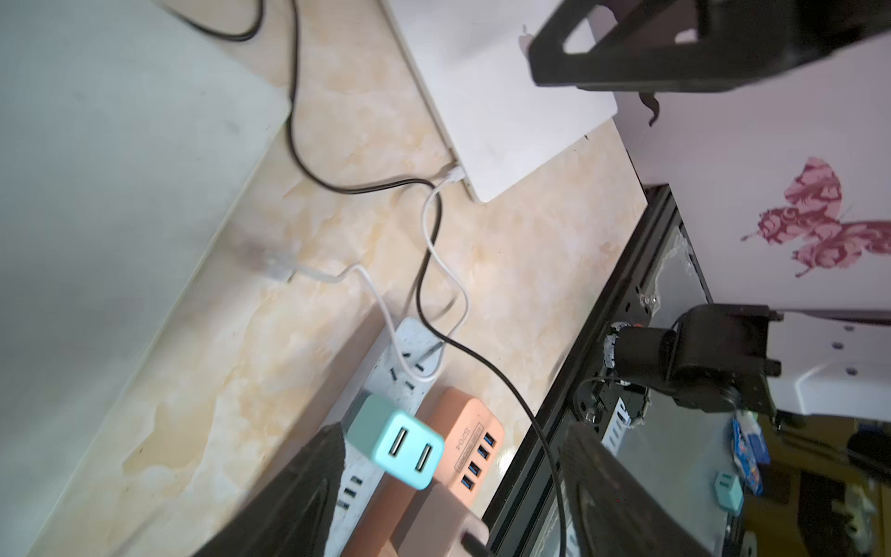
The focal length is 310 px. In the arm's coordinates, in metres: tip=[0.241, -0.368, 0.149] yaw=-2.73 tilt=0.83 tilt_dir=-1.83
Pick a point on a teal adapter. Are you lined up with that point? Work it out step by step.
Teal adapter: pixel (394, 448)
Going straight down, the gripper lands at: (331, 378)
Offset right in the picture: about 0.013 m
Offset up in the picture: about -0.022 m
Picture right, in the arm's axes = (cos(yaw), sin(yaw)) = (cos(-2.73), sin(-2.73)) = (-0.916, -0.400)
Picture up, in the arm's axes = (-sin(yaw), cos(yaw)) = (0.400, -0.916)
Move = offset right * picture right + offset up * picture up = 0.013 * (-0.916, -0.400) + (-0.022) * (0.400, -0.916) = (-0.021, 0.015) m
Target = tip + move = (0.241, -0.368) + (-0.021, 0.015) = (0.220, -0.353) m
Distance to move = sqrt((-0.021)^2 + 0.015^2) = 0.026 m
Lined up (within 0.02 m)? 0.026 >= 0.02, so no
